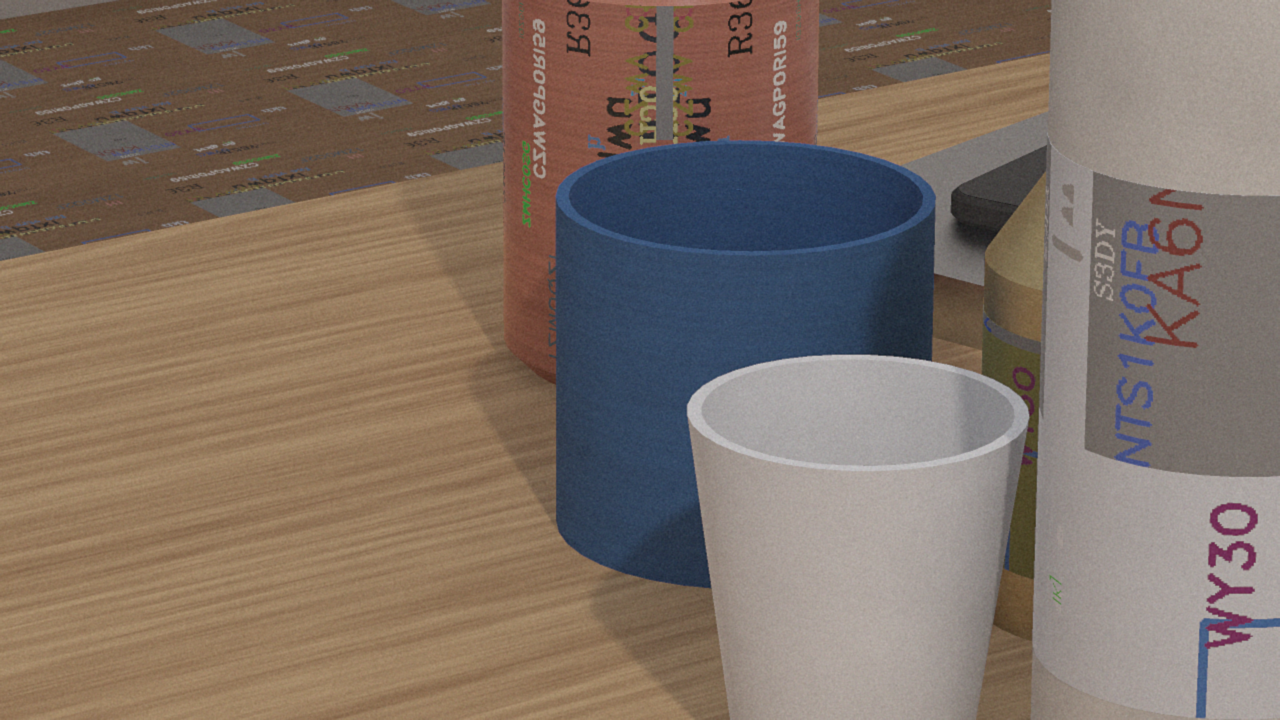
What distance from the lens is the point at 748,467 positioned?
3.698ft

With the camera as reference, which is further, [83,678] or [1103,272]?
[83,678]

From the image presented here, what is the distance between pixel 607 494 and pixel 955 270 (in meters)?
0.191

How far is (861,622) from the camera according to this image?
1.134 m

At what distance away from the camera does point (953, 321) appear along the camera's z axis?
4.693 feet

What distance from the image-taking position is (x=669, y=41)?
4.430ft

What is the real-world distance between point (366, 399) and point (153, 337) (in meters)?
0.075

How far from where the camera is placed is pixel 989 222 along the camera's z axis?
1.463m

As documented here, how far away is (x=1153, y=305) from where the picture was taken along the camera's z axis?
107.0 centimetres

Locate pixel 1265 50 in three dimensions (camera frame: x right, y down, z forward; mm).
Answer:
(120, -59, 1047)

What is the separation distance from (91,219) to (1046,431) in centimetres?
270.7

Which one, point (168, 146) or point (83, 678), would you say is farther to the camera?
point (168, 146)

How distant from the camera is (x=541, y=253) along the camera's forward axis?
1.383 m

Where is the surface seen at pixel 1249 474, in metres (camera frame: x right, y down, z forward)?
(0.120, 0.023, 1.076)

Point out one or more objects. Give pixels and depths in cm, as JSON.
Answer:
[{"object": "mug", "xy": [712, 314], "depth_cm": 124.5}]

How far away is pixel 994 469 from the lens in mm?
1132

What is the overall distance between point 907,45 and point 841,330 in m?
2.950

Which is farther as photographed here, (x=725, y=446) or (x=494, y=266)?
(x=494, y=266)
